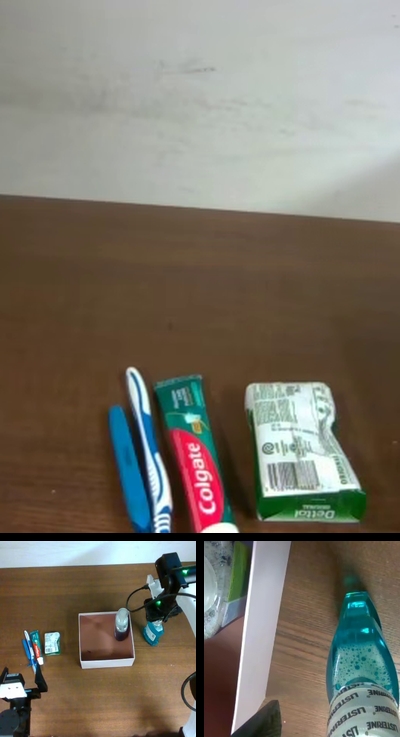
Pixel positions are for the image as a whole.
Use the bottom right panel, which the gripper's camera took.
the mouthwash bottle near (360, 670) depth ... 121 millimeters
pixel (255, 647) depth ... 203 millimeters
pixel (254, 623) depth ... 182 millimeters
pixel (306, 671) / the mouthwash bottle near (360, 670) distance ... 157 millimeters
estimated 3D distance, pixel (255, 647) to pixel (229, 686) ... 116 millimeters
